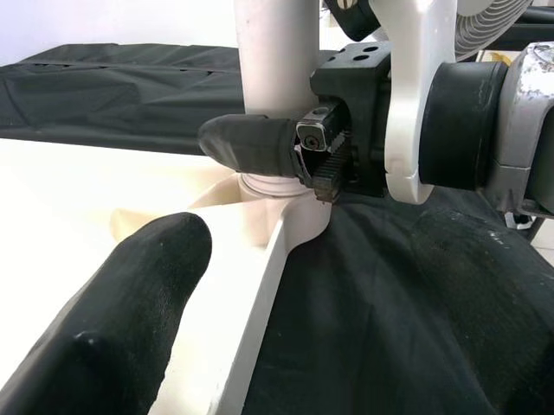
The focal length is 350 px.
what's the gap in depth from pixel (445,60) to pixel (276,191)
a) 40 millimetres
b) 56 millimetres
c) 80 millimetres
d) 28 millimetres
b)
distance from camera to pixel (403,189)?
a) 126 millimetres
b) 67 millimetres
a)
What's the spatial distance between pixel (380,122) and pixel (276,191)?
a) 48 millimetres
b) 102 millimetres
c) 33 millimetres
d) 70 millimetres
d)
